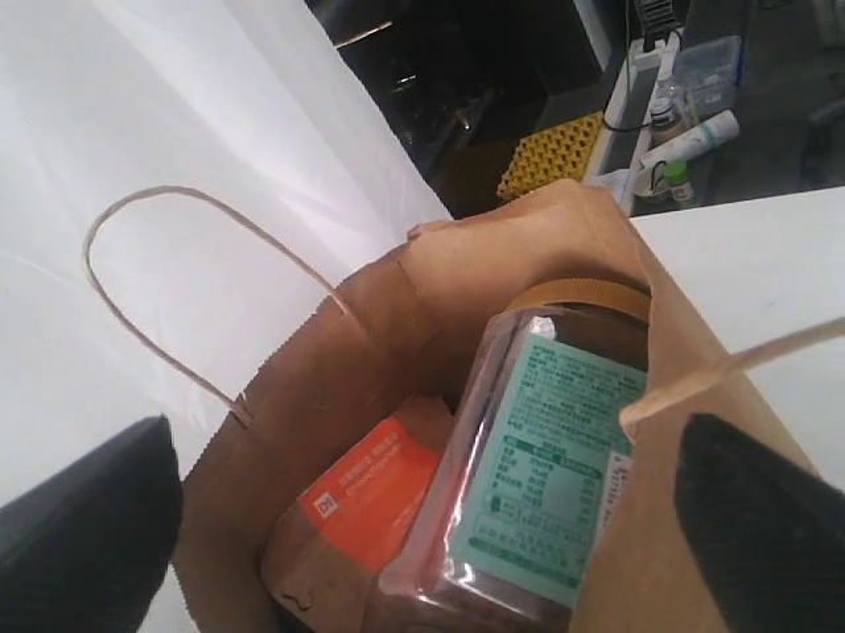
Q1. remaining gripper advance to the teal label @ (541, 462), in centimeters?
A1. 7.2 cm.

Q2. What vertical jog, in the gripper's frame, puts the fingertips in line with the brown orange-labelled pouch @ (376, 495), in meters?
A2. 0.128 m down.

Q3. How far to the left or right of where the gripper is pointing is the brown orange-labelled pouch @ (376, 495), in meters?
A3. 0.022 m to the left.

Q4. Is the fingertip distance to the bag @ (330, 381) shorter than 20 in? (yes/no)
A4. Yes.

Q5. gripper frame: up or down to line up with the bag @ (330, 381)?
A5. Down.

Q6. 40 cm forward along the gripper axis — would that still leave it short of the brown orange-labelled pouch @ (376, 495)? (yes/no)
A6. No.

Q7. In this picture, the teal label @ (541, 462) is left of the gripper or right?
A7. Right.

